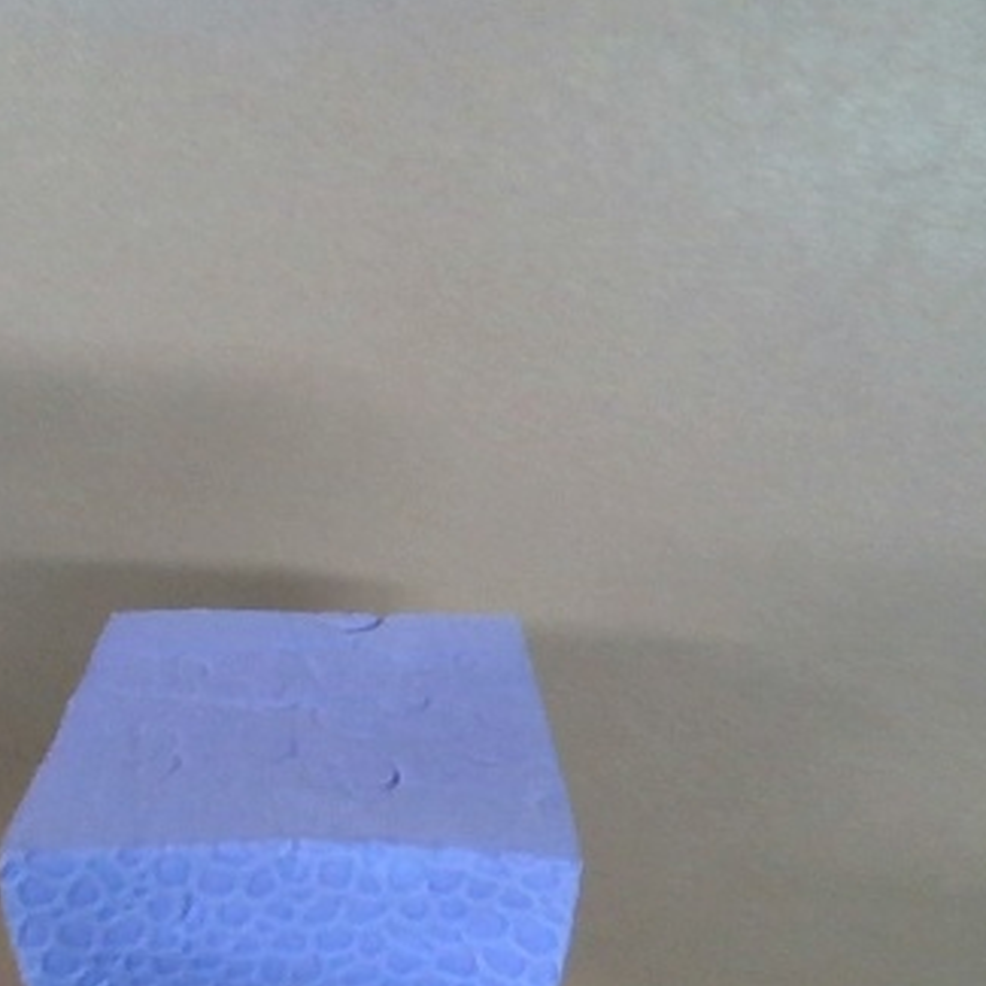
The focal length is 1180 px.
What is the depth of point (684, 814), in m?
0.236
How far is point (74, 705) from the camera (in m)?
0.140
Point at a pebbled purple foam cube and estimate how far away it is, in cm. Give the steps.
Pixel: (292, 854)
Edges: (13, 942), (565, 942)
Size in pixels = 565 - 13 = 552 px
Real size ≈ 5.6 cm
Distance = focal length × real size / size in pixels = 1180 × 5.6 / 552 = 12.0 cm
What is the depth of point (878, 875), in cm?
23.7
